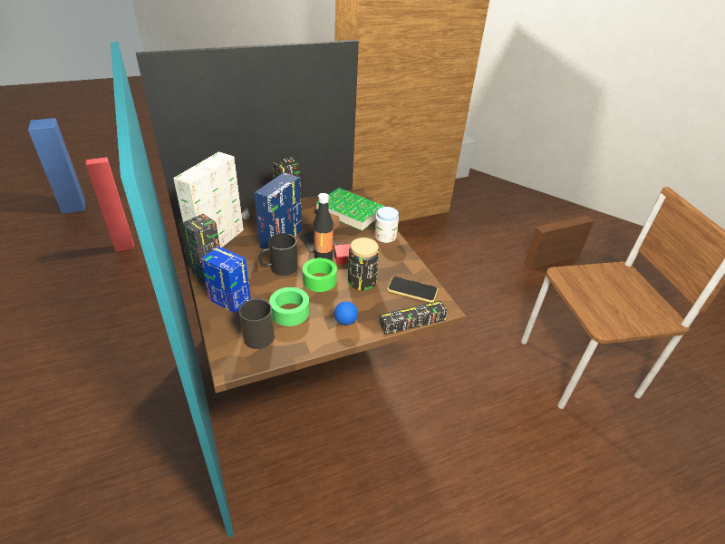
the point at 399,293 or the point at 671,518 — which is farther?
the point at 671,518

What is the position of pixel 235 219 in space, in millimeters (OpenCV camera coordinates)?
(-426, -174, 1621)

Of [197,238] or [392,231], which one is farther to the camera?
[392,231]

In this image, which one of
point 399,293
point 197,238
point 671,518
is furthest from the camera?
point 671,518

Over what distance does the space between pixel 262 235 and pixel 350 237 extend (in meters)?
0.305

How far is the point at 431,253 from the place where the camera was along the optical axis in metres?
2.951

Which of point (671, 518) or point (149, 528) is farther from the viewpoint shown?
point (671, 518)

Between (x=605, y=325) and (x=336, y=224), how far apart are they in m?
1.114

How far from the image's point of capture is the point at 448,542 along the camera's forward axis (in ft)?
5.491

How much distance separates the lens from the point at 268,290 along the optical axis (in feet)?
4.765

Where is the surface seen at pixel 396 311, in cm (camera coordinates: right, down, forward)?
(9.5, 11.0, 135.4)

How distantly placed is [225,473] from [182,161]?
1.164m

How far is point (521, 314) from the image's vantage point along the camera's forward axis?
257.7 centimetres

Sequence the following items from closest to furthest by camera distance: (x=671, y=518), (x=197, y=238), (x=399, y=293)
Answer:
(x=197, y=238)
(x=399, y=293)
(x=671, y=518)

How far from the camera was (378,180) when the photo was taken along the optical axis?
2.927 metres

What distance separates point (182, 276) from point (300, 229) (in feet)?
4.144

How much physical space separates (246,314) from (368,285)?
1.239ft

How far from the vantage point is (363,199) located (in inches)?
71.39

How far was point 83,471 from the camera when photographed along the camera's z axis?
180.3cm

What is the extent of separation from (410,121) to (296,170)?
1.334 m

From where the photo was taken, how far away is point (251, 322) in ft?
3.972

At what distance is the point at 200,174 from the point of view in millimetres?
1409

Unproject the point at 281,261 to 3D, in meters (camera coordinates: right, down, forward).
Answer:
(-0.246, -0.032, 1.473)
